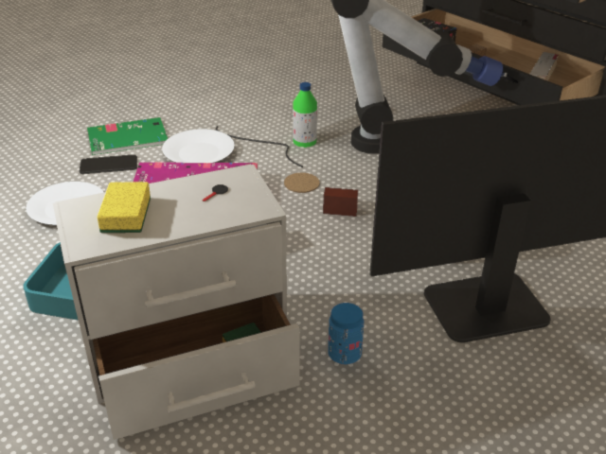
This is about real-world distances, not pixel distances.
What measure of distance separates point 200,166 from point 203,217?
651mm

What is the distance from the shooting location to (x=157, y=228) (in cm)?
117.0

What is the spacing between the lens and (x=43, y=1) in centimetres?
296.6

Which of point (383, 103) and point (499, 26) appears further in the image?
point (499, 26)

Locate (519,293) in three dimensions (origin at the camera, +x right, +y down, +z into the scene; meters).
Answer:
(0.451, 0.139, 1.515)

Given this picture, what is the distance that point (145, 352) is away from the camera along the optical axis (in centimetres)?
136.5

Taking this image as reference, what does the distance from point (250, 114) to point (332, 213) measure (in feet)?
1.853

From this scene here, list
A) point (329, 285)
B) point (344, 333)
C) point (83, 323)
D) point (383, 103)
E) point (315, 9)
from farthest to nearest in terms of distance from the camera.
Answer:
point (315, 9), point (383, 103), point (329, 285), point (344, 333), point (83, 323)

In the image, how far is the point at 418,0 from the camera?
9.862 ft

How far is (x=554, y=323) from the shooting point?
1459 mm

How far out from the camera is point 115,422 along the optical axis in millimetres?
1188

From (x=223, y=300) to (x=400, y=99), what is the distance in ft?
4.029

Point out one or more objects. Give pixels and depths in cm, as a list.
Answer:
- book (126, 135): 204.1 cm
- monitor (489, 203): 132.6 cm

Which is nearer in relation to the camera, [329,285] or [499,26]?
[329,285]

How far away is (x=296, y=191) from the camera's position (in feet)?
6.016

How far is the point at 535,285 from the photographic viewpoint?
155.2 centimetres

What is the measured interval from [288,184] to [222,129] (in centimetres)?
36.0

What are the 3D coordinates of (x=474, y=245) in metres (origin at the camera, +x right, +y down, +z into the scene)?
(0.326, 0.035, 1.378)
